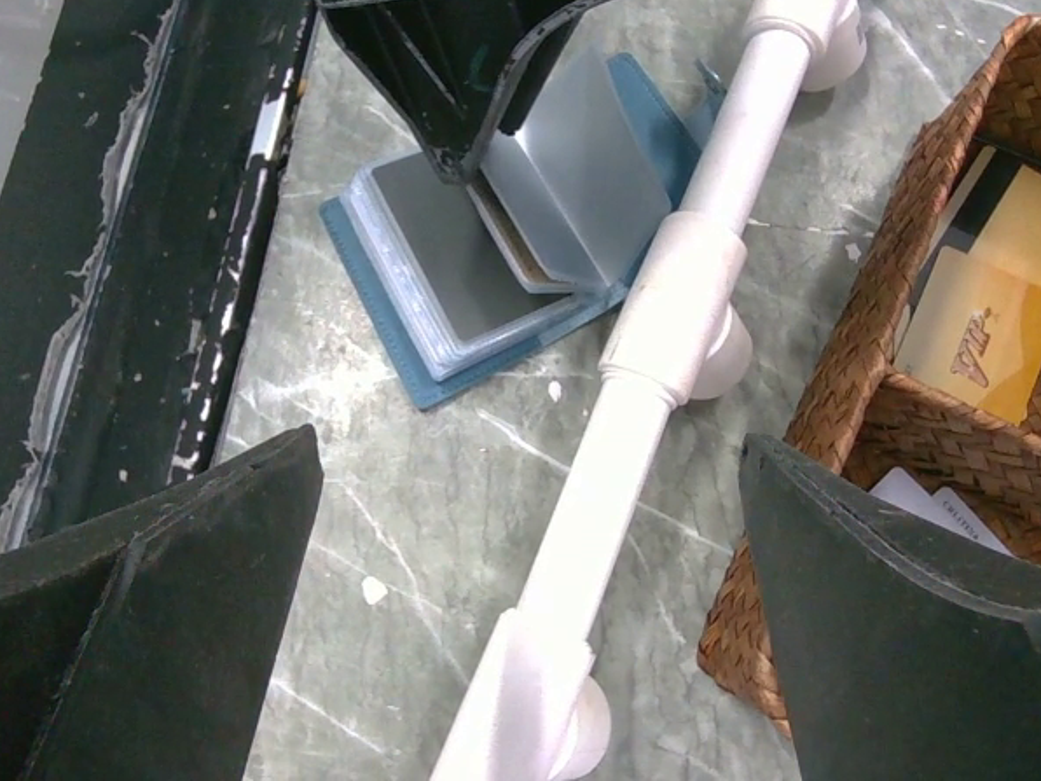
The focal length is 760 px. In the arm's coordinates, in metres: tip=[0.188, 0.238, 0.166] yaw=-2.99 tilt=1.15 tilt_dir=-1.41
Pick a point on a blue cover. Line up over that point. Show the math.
Blue cover: at (666, 142)
Going straight down, the gripper lands at: (548, 514)
Error right in the image ~ 0.051 m
Error up in the image ~ 0.161 m
Image right, in the arm's axes = (cos(yaw), sin(yaw)) = (cos(-2.99), sin(-2.99)) = (-0.989, -0.151)
Image up, in the arm's axes = (-sin(yaw), cos(yaw)) = (0.151, -0.989)
Move = error right * image right + error up * image up = 0.051 * (-0.989, -0.151) + 0.161 * (0.151, -0.989) = (-0.026, -0.167) m
New position = tip + move = (0.188, 0.238) + (-0.026, -0.167) = (0.162, 0.071) m
Length of the move = sqrt((-0.026)**2 + (-0.167)**2) = 0.169 m
Lined up to begin with (within 0.02 m)? 0.169 >= 0.02, so no
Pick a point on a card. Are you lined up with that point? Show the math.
Card: at (984, 318)
Going straight down, the gripper lands at: (548, 514)
Error right in the image ~ 0.179 m
Error up in the image ~ 0.079 m
Image right, in the arm's axes = (cos(yaw), sin(yaw)) = (cos(-2.99), sin(-2.99)) = (-0.989, -0.151)
Image up, in the arm's axes = (-sin(yaw), cos(yaw)) = (0.151, -0.989)
Move = error right * image right + error up * image up = 0.179 * (-0.989, -0.151) + 0.079 * (0.151, -0.989) = (-0.165, -0.105) m
New position = tip + move = (0.188, 0.238) + (-0.165, -0.105) = (0.023, 0.133) m
Length of the move = sqrt((-0.165)**2 + (-0.105)**2) = 0.196 m
Lined up (within 0.02 m)? 0.196 >= 0.02, so no
